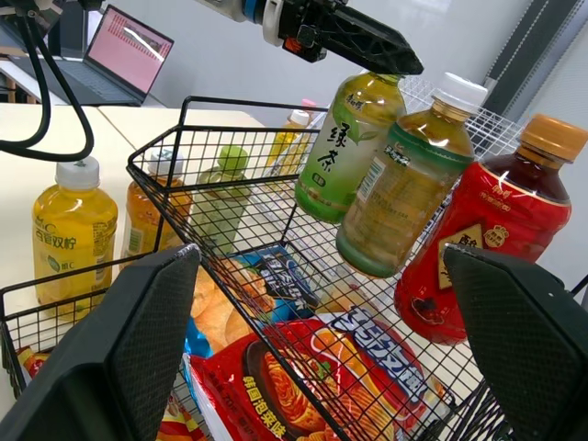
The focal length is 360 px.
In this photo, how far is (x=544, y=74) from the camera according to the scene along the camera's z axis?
68.4 cm

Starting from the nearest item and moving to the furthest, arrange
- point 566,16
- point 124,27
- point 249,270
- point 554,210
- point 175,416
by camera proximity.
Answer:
point 554,210 < point 175,416 < point 249,270 < point 566,16 < point 124,27

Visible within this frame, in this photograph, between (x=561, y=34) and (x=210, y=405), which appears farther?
(x=561, y=34)

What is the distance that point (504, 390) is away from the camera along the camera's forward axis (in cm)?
7.5

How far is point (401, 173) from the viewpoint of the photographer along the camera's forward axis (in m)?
0.23

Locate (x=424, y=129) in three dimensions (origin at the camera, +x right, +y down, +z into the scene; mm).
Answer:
(81, -60, 225)

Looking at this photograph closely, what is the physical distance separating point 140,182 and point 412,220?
185mm

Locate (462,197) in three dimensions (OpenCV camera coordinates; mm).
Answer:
(100, -15, 215)

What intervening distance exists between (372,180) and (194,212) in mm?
203

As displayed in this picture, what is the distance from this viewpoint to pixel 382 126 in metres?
0.28

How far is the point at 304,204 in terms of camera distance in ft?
1.13

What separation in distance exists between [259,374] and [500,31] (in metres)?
0.82

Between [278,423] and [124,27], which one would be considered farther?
[124,27]

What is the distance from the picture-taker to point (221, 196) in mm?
388

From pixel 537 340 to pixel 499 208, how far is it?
14.7cm

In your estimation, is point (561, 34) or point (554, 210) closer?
point (554, 210)

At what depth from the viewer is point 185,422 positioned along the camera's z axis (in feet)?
0.88

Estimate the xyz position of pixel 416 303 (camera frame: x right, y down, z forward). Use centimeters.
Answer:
(8.9, 5.9, 26.5)

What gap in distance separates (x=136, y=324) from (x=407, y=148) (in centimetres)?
20.2

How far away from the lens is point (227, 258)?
374 millimetres

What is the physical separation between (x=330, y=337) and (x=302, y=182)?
149 millimetres

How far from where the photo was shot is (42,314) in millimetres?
339

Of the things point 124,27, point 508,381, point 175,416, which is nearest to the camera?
point 508,381
